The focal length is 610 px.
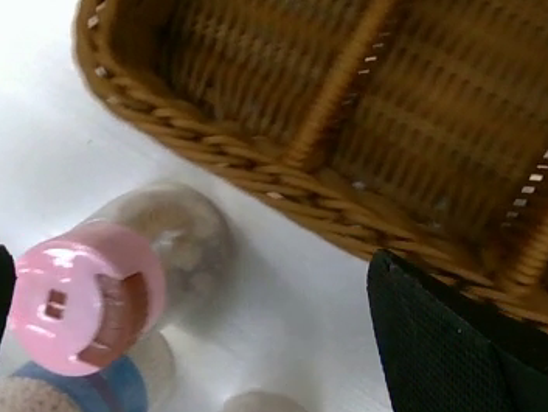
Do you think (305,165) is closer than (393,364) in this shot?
No

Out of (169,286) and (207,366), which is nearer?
(169,286)

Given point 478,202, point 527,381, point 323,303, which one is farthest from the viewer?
point 323,303

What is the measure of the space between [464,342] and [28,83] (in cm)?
26.8

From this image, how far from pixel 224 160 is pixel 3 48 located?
0.154 m

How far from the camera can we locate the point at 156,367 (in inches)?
11.31

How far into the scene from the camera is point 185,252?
10.39 inches

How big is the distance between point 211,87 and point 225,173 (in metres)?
0.069

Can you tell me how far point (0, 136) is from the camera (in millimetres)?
304

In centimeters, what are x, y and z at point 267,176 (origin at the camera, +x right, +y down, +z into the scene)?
(-0.3, -1.1, 22.6)

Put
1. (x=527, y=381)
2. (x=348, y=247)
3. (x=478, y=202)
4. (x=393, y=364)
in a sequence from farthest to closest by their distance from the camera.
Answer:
(x=478, y=202) → (x=348, y=247) → (x=393, y=364) → (x=527, y=381)

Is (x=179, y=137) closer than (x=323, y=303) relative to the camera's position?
Yes

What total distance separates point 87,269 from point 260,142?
9.7 cm

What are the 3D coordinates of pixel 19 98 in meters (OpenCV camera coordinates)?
(-0.131, -0.055, 0.300)

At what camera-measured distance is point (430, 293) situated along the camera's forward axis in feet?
0.372

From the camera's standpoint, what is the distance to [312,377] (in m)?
0.296

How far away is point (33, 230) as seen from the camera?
1.013 ft

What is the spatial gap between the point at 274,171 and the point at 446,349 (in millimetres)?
132

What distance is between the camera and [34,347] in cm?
19.8

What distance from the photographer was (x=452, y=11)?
258mm

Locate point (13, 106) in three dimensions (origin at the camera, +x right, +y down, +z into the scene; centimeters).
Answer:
(-13.5, -5.1, 30.1)

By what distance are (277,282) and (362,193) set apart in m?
0.063

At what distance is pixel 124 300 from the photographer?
0.192 metres
